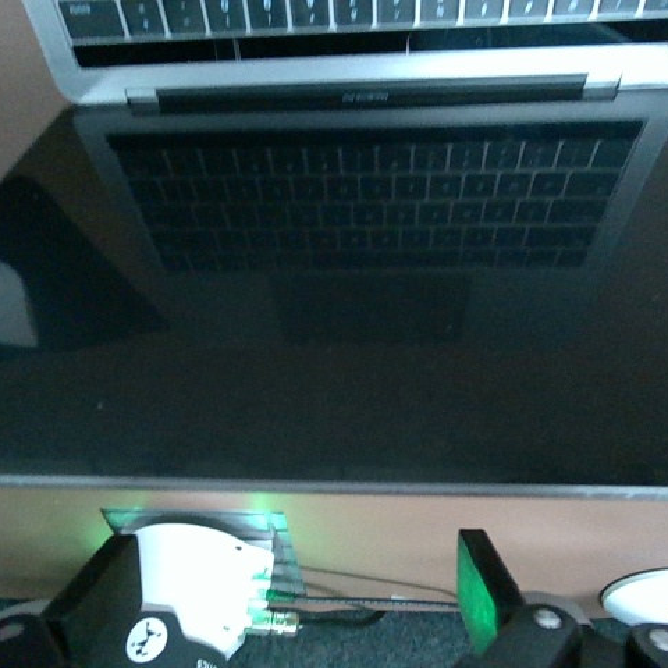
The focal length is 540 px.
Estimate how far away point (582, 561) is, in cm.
58.1
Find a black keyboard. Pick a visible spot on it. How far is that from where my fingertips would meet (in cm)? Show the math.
Where the fingertips would meet: at (301, 543), depth: about 16.4 cm
Black keyboard: at (515, 195), depth: about 19.5 cm
Ahead = object depth - fingertip depth = 19.5 - 16.4 = 3.1 cm
Right of the fingertips: about 7.6 cm
Down from the fingertips: about -11.5 cm
Straight-line distance = sqrt(ahead^2 + right^2 + down^2) = sqrt(3.1^2 + 7.6^2 + (-11.5)^2) = 14.1 cm
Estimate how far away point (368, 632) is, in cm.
73.7
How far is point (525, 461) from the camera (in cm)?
12.2
